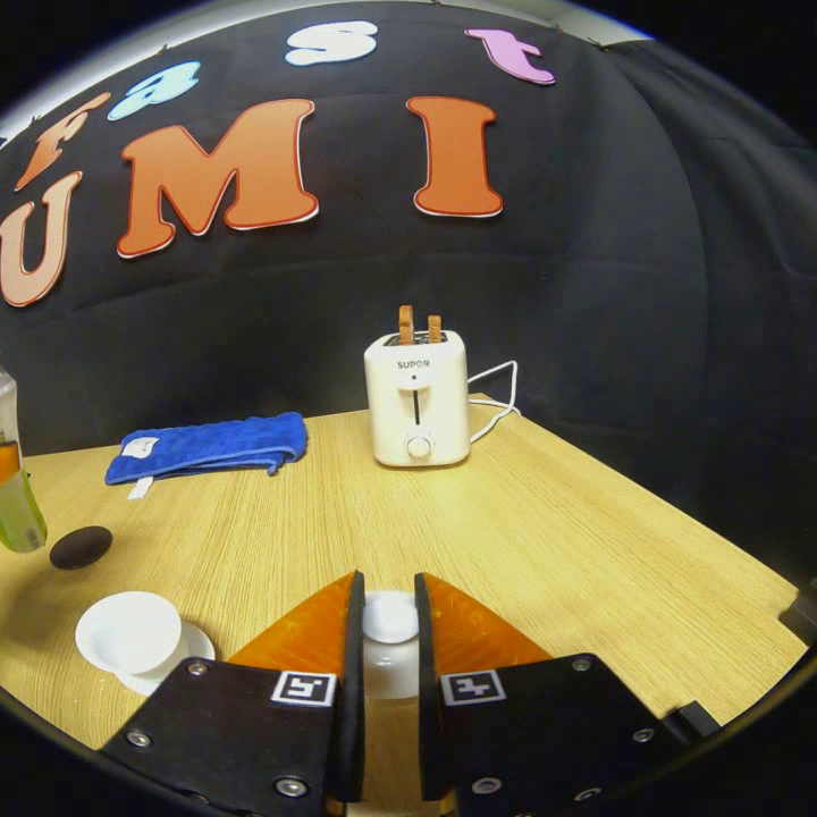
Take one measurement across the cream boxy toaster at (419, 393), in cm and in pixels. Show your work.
Actual size ≈ 12.2 cm
Edges: (368, 397), (466, 390)
Size in the image = √((466 − 368)² + (397 − 390)²) = 98 px
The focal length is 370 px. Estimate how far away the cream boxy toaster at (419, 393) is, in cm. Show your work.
Depth = focal length × actual size / size in the image = 370 × 12.2 / 98 = 46.1 cm
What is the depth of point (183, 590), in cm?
26.0
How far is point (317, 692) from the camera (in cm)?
5.7
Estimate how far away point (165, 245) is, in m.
0.512
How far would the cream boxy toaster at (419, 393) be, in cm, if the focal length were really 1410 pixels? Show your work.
Depth = focal length × actual size / size in the image = 1410 × 12.2 / 98 = 175.5 cm
